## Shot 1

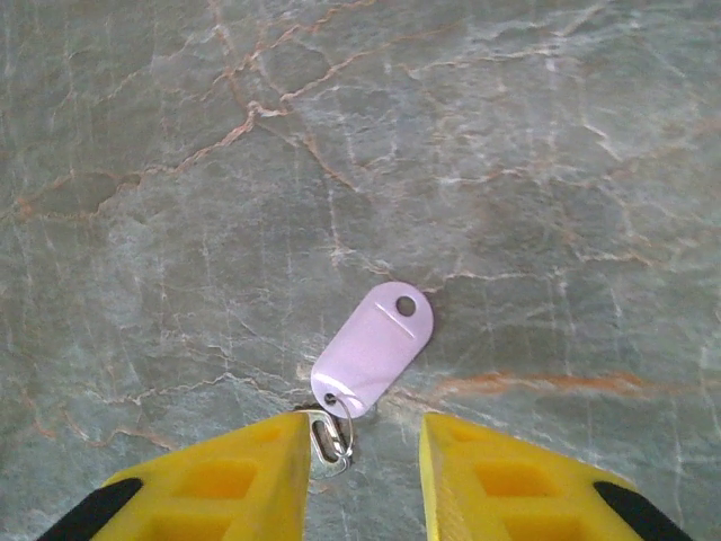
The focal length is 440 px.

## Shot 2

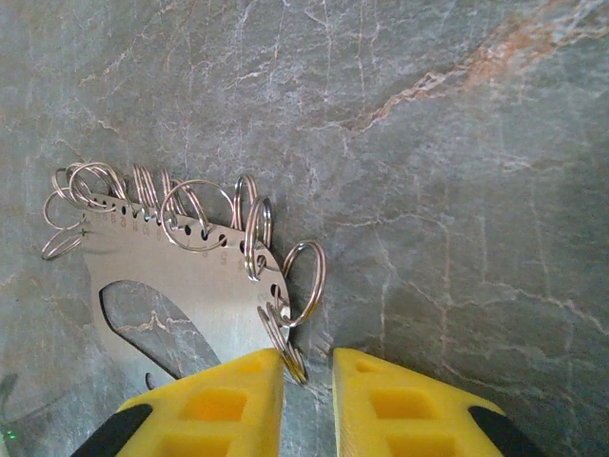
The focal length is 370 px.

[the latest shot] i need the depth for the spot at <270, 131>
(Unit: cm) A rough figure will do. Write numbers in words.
eleven centimetres
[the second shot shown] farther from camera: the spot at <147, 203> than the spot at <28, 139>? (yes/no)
no
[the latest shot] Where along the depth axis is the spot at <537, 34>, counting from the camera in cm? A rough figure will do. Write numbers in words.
seven centimetres
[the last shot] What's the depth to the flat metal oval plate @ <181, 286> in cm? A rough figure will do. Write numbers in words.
fourteen centimetres
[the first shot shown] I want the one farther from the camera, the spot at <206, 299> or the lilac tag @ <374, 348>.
the spot at <206, 299>
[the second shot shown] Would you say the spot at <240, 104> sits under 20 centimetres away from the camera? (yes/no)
yes
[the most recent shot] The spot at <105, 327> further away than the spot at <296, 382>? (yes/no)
yes
